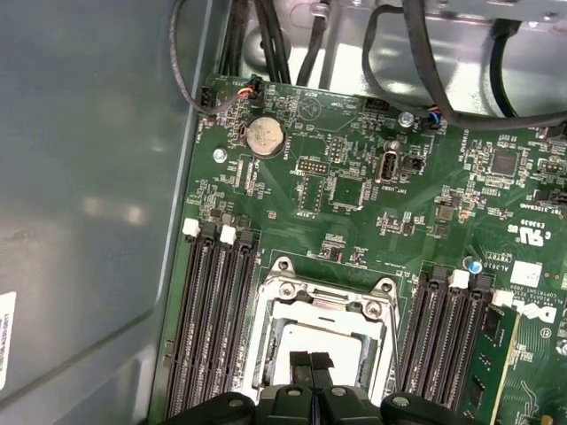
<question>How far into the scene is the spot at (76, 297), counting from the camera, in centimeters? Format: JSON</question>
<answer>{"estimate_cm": 12.8}</answer>
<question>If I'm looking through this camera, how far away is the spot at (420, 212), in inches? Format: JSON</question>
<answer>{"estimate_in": 7.2}</answer>
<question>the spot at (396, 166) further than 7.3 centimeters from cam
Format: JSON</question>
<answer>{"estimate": true}</answer>
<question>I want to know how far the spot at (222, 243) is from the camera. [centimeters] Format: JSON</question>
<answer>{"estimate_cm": 18.4}</answer>
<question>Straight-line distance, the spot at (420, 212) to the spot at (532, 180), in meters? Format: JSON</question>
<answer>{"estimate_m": 0.057}</answer>
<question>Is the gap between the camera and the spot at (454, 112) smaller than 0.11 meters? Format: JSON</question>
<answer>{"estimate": false}</answer>
